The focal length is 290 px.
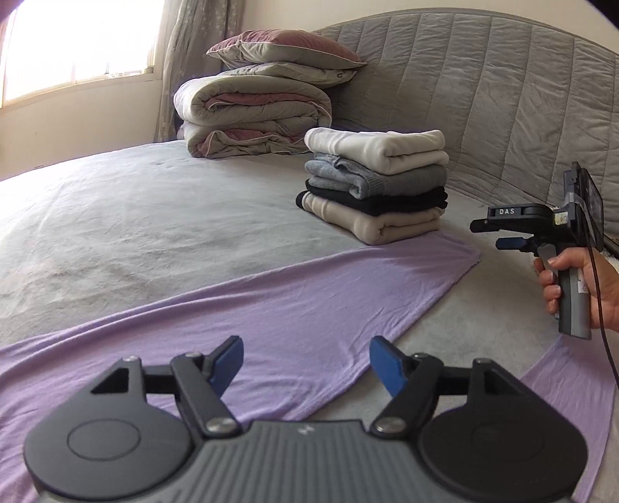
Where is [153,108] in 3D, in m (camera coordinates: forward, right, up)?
(1.770, -1.185, 1.277)

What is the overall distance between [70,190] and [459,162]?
1020 millimetres

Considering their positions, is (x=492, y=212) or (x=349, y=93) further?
(x=349, y=93)

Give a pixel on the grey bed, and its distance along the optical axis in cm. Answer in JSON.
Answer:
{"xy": [116, 232], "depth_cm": 34.6}

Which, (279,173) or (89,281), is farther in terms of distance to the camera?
(279,173)

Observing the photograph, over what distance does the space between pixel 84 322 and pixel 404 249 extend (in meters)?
0.390

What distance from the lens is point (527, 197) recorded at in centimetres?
54.2

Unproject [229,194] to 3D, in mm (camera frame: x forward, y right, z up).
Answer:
(506, -139, 143)

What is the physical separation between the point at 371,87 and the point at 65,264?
3.446ft

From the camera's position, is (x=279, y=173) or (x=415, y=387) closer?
(x=415, y=387)

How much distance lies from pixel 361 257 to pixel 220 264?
166 mm

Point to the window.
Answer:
(77, 39)

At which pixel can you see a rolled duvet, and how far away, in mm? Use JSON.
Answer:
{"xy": [252, 116], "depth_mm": 808}

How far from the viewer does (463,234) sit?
46.2cm

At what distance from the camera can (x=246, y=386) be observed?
0.589 feet

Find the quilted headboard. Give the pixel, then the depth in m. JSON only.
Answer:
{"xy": [484, 97], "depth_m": 0.583}

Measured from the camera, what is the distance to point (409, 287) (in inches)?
11.96

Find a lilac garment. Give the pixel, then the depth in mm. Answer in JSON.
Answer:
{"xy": [310, 294], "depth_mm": 276}

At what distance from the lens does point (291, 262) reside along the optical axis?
321 millimetres

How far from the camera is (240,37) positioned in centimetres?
84.9

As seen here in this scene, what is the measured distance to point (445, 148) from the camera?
2.340 feet

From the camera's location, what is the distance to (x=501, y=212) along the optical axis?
0.287 meters
